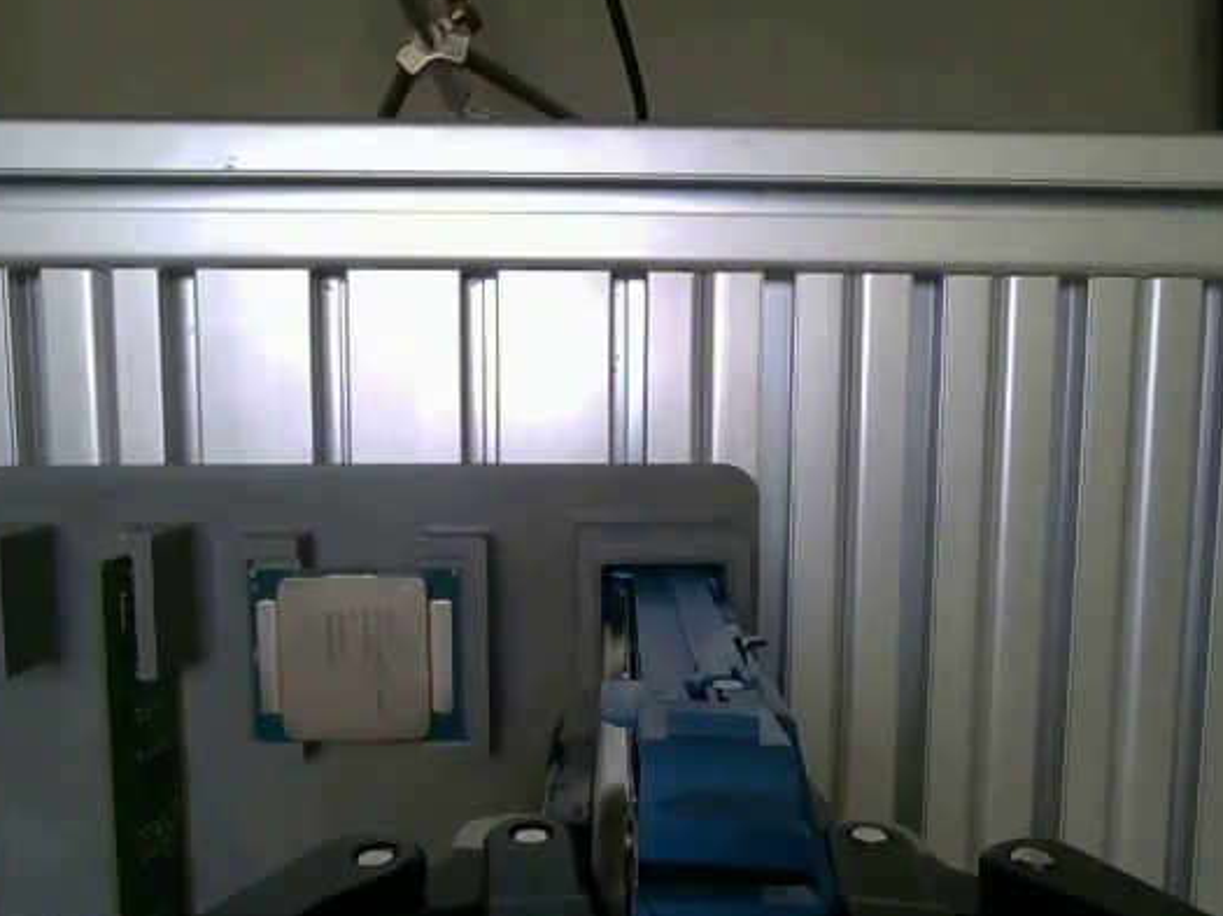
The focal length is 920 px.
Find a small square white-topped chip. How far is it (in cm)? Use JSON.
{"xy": [350, 630], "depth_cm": 22.3}
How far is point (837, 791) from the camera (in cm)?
25.4
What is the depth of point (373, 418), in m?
0.241
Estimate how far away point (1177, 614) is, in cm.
25.3
